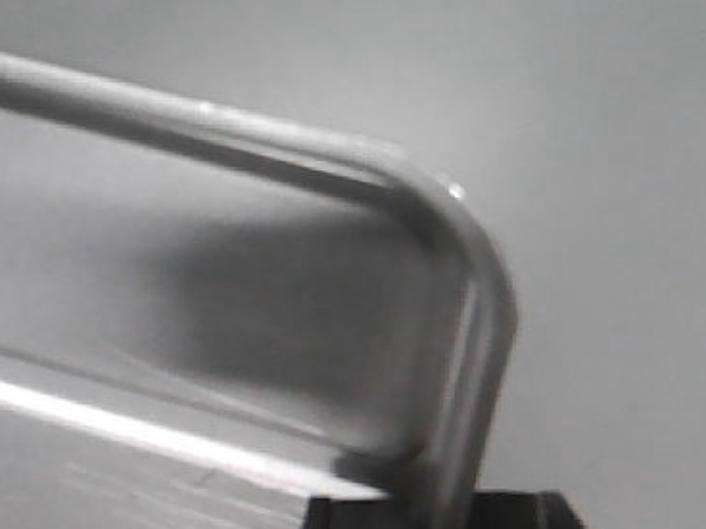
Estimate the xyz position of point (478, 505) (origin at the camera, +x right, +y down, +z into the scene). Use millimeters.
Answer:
(14, 28, 107)

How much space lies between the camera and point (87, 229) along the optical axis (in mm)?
158

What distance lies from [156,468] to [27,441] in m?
0.023

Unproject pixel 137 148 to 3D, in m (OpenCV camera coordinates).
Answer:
(-0.034, -0.018, 0.154)

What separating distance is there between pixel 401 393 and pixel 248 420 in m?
0.028

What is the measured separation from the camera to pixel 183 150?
0.153 metres

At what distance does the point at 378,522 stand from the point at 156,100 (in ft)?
0.278

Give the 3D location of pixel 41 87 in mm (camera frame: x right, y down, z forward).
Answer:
(-49, -28, 157)

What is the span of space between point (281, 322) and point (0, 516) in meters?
0.067

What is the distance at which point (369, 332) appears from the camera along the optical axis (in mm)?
149

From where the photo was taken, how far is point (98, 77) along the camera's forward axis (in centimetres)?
17.7

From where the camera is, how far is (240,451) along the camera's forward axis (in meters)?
0.162

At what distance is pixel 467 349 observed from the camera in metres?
0.145

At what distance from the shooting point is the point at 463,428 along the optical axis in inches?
5.28

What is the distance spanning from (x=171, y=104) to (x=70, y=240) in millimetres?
28

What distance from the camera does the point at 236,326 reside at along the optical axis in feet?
0.512

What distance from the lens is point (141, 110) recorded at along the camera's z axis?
0.155m

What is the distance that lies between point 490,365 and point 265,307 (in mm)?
37
